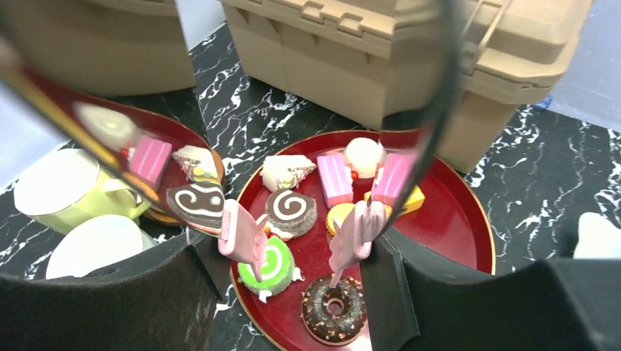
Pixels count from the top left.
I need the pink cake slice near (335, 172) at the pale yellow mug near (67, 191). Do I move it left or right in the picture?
left
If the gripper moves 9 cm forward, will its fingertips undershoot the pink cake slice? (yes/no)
yes
